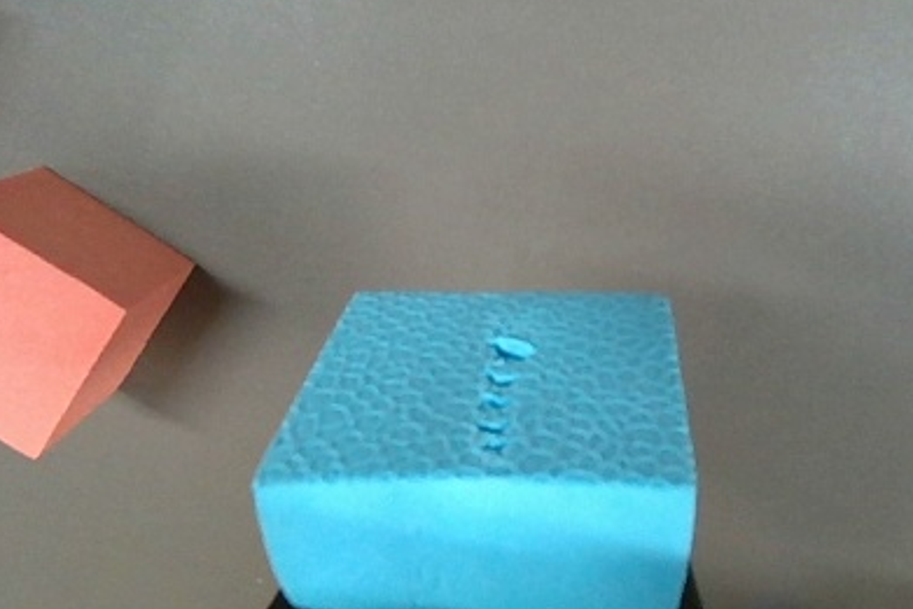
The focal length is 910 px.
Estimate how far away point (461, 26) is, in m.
0.31
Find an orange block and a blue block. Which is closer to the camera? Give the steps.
Orange block: pixel (24, 304), depth ≈ 26.8 cm
Blue block: pixel (477, 479), depth ≈ 11.6 cm
Comparison: 11.6 < 26.8
Closer: blue block
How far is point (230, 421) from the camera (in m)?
0.34
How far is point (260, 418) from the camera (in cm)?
34.1
